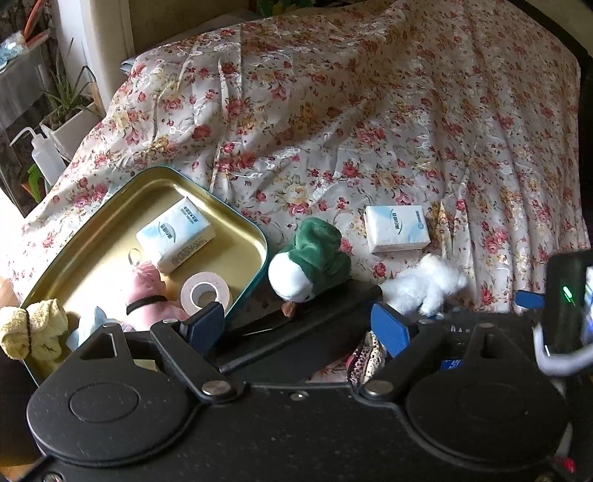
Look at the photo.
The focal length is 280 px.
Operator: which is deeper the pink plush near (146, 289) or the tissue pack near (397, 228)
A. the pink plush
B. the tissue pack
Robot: B. the tissue pack
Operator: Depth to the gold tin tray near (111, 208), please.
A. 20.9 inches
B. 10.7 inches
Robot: B. 10.7 inches
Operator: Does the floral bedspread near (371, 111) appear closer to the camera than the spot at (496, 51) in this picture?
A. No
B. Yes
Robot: B. Yes
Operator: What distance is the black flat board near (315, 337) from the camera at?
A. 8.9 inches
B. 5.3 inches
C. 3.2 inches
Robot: A. 8.9 inches
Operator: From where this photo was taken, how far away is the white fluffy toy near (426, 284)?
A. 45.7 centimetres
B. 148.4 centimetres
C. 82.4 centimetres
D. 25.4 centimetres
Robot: D. 25.4 centimetres
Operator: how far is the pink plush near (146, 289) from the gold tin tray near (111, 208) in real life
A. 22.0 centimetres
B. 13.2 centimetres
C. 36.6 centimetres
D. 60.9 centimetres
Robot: B. 13.2 centimetres
